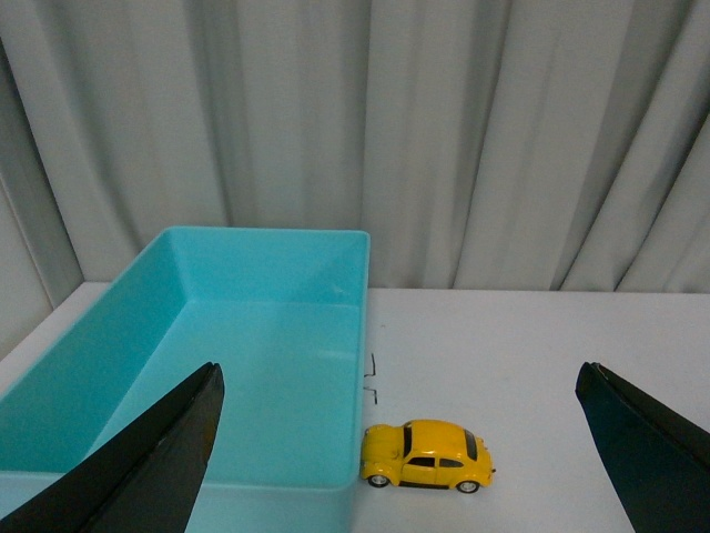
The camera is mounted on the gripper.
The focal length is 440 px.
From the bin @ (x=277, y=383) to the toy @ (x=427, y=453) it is 173 millimetres.
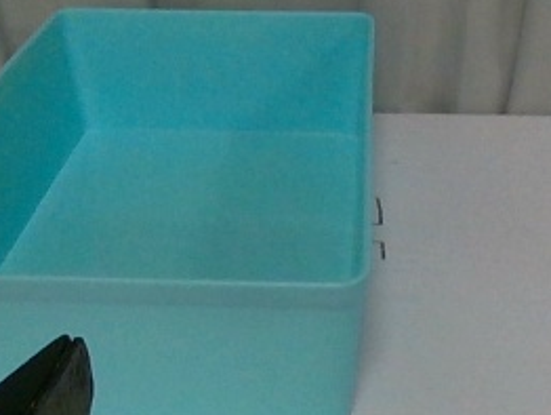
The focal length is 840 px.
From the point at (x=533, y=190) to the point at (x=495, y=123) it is 105 millimetres.
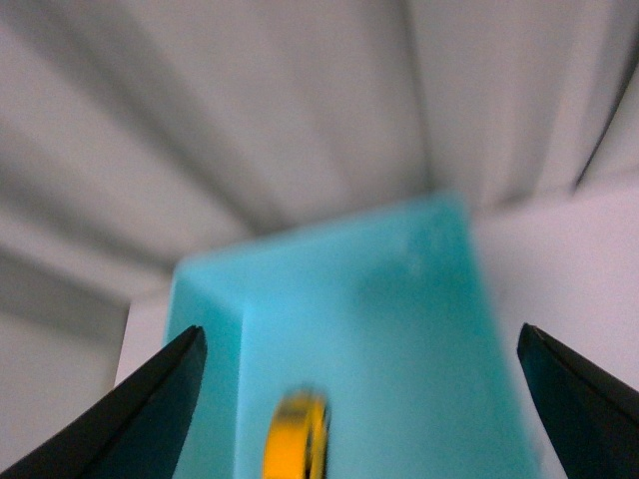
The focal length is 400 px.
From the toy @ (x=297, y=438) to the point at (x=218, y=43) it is 255 millimetres.
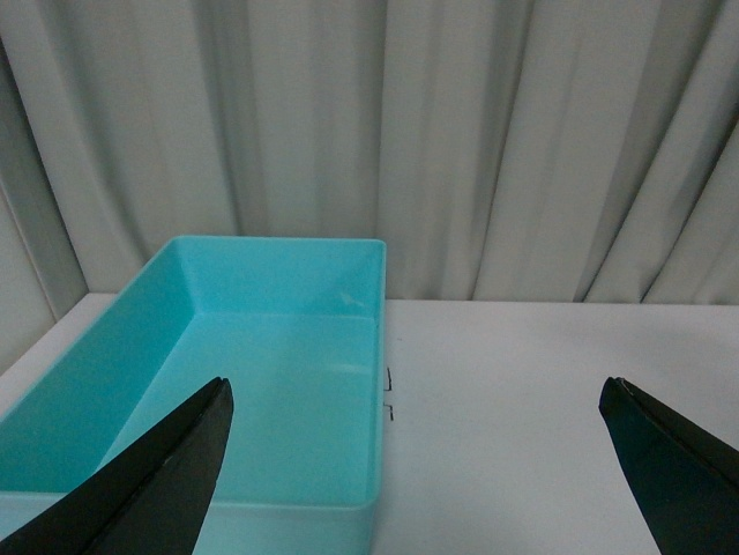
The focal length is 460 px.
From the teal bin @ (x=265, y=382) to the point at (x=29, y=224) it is 318 millimetres.
